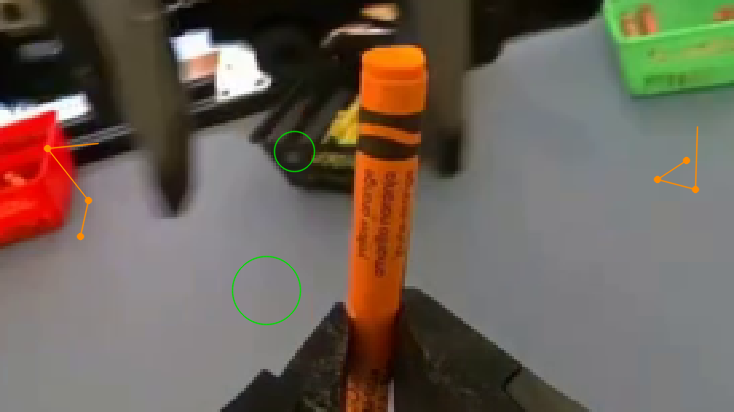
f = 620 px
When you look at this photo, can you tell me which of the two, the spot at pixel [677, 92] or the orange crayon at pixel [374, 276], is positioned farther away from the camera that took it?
the spot at pixel [677, 92]

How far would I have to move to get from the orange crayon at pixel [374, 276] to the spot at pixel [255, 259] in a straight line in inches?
around 13.0 in

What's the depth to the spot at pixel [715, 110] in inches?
around 17.0 in

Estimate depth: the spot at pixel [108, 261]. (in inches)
around 17.3 in

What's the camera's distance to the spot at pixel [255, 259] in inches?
around 16.1 in

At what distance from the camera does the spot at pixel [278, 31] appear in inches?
around 7.0 in

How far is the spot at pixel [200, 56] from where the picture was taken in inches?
around 26.1 in

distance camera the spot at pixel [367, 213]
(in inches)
around 3.4 in

